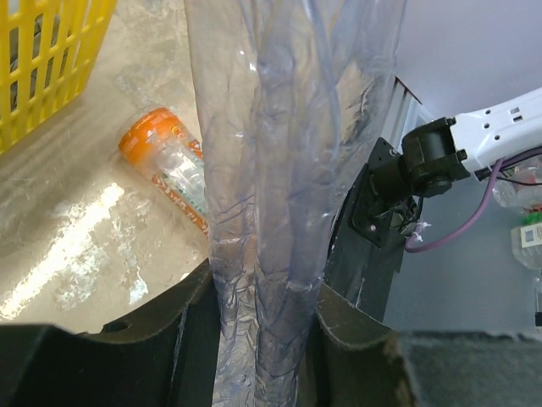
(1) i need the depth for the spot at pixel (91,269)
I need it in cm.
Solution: Approx. 29.4 centimeters
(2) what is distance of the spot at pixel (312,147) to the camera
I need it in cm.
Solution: Approx. 7.3 centimeters
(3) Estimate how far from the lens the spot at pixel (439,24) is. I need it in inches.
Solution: Approx. 22.8 inches
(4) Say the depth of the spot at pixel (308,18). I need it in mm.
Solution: Approx. 62 millimeters
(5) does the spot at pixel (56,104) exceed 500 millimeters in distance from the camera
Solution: No
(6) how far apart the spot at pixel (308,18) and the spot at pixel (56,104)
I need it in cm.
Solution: Approx. 31.7 centimeters
